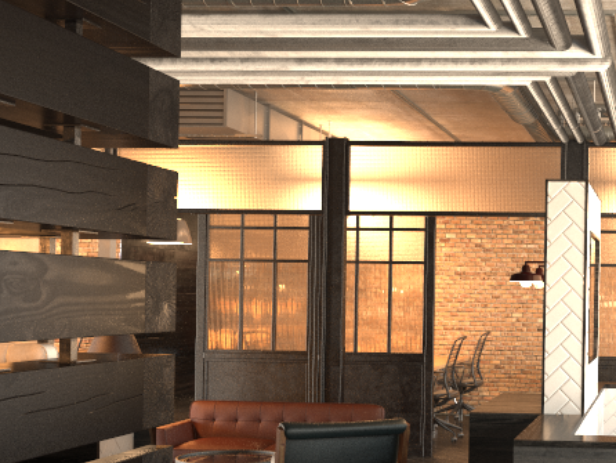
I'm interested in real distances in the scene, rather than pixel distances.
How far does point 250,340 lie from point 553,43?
6.00 metres

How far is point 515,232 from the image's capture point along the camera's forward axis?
1399cm

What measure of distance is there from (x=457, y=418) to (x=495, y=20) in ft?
29.3

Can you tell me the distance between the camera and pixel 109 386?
4.57 m

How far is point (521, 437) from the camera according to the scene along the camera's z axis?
5102 mm

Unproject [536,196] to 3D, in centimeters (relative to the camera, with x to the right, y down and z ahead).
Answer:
(184, -29, 922)

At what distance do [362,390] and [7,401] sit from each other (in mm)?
6919

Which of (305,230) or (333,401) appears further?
(305,230)

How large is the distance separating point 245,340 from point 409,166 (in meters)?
2.52

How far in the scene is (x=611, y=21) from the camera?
6641mm

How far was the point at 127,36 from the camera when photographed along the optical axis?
483 cm

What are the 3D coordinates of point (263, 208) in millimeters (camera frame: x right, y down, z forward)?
(-330, -188, 9907)

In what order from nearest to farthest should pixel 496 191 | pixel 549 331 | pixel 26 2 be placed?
pixel 26 2 → pixel 549 331 → pixel 496 191

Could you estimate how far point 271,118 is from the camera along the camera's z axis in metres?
10.3

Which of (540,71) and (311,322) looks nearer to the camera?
(540,71)

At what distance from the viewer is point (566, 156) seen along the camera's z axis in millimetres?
9162

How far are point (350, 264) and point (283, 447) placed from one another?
474 centimetres

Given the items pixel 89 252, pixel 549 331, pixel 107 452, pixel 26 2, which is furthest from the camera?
pixel 89 252

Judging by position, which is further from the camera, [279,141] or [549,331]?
[279,141]

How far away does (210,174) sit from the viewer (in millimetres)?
10055

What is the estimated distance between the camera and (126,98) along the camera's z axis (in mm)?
4713

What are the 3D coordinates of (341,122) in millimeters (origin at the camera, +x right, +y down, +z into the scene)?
(350, -1034, 11244)

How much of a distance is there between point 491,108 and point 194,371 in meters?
8.83
